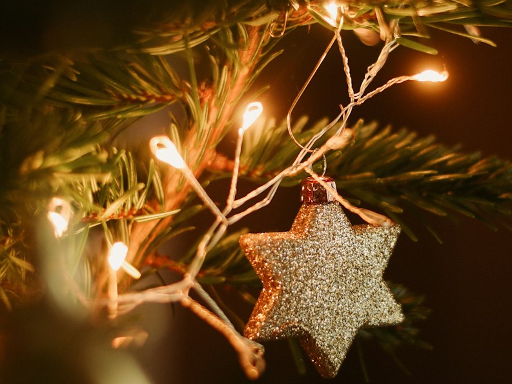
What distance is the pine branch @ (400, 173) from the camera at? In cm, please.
About 31.0 centimeters

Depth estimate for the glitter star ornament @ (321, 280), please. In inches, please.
About 11.4 inches

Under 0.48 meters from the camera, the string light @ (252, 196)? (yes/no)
Yes

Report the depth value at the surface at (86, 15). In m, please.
About 0.187 meters

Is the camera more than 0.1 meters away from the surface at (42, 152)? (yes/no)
Yes

